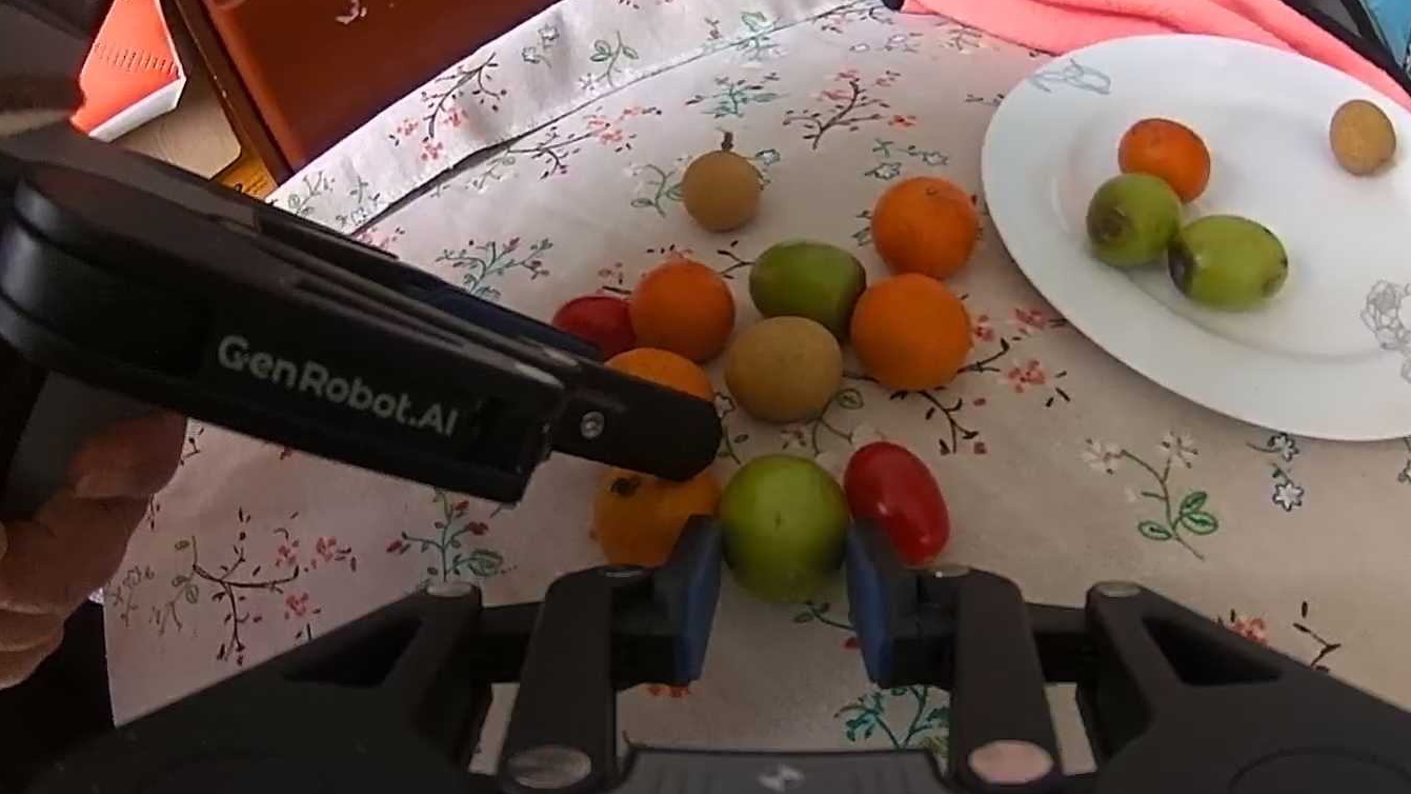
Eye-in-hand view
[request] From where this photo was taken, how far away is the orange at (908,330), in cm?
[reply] It's roughly 19.7 centimeters from the lens.
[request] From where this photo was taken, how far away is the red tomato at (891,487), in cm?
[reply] It's roughly 17.2 centimeters from the lens.
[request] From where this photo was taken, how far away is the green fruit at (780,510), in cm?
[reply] It's roughly 14.2 centimeters from the lens.
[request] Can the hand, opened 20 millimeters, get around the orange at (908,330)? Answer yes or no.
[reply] no
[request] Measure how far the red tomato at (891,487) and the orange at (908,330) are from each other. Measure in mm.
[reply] Approximately 44 millimeters.
